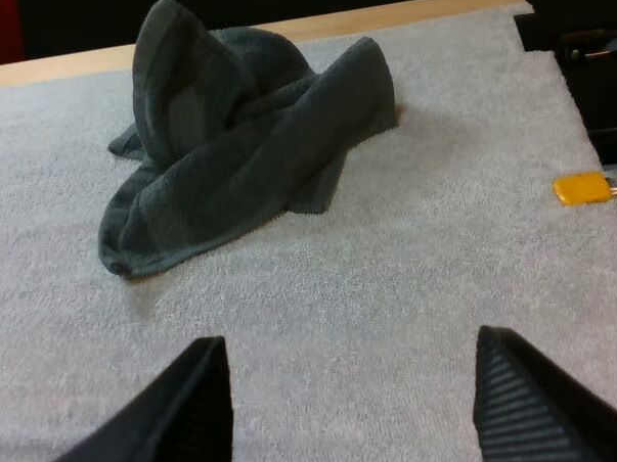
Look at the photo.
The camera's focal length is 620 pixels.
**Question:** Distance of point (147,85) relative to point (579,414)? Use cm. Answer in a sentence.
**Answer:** That's roughly 43.2 cm.

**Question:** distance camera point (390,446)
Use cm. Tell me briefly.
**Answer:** Maybe 33.4 cm.

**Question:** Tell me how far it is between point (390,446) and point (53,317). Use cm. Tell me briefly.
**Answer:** Just about 27.0 cm.

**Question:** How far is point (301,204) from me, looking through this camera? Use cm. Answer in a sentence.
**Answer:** The depth is 47.1 cm.

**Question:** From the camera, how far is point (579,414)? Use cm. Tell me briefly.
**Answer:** 8.5 cm or so.

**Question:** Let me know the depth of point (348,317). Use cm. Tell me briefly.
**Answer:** About 40.1 cm from the camera.

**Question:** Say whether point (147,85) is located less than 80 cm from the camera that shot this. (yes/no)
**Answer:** yes

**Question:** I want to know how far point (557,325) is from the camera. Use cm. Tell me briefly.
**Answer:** 36.3 cm, roughly.

